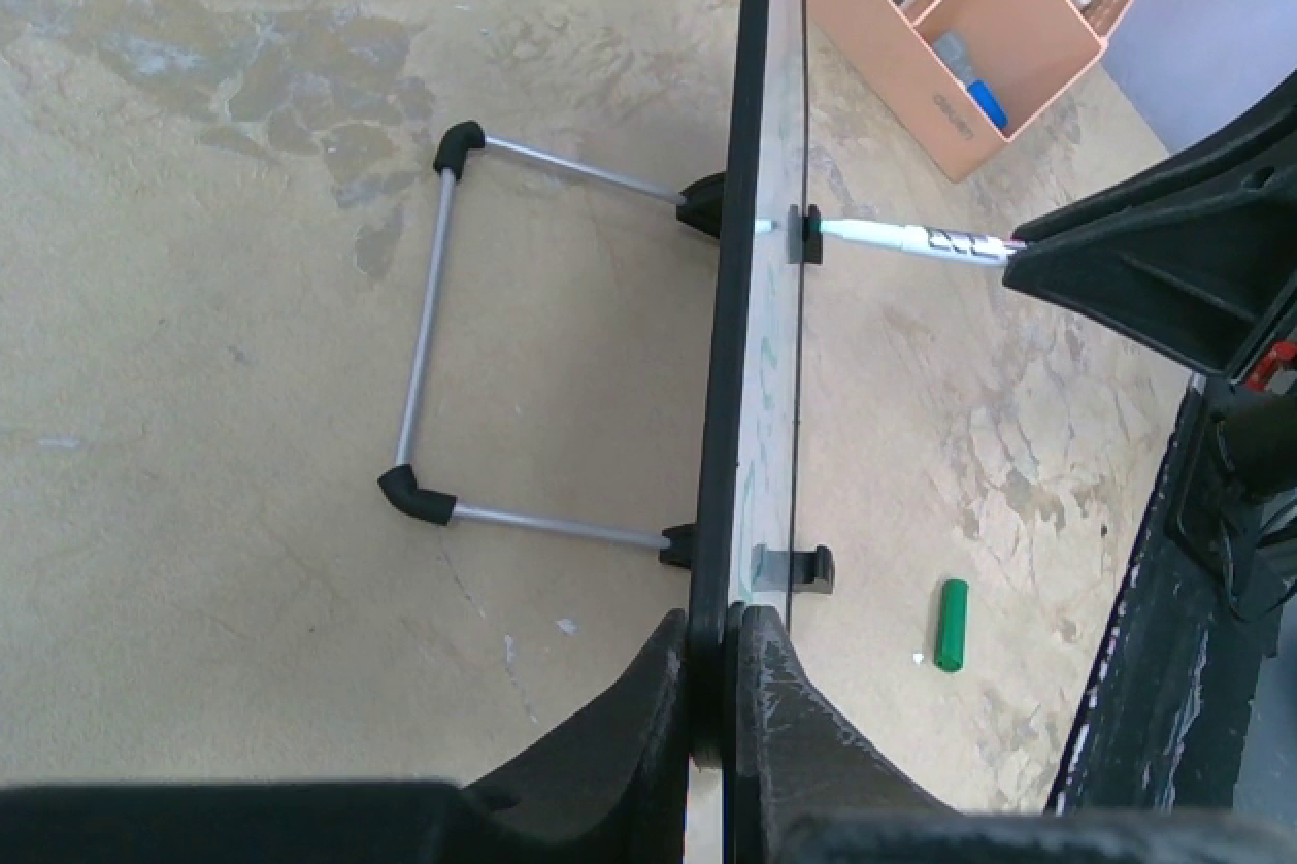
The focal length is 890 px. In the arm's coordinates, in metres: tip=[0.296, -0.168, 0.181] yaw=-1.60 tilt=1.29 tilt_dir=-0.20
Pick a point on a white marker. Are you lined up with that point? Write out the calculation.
White marker: pixel (945, 244)
Where the gripper would land if lowered straight down: (472, 738)
Offset right in the image ≈ 0.109 m
Offset up in the image ≈ 0.159 m
Image right, in the arm's axes = (cos(yaw), sin(yaw)) = (cos(-1.60), sin(-1.60)) = (-0.029, -1.000)
Image up, in the arm's axes = (-sin(yaw), cos(yaw)) = (1.000, -0.029)
Move = offset right · image right + offset up · image up = 0.109 · (-0.029, -1.000) + 0.159 · (1.000, -0.029) = (0.156, -0.114) m
Target = tip + move = (0.296, -0.168) + (0.156, -0.114) = (0.452, -0.282) m
Distance to move = √(0.156² + (-0.114)²) = 0.193 m
Lined up (within 0.02 m)? 0.193 ≥ 0.02, so no
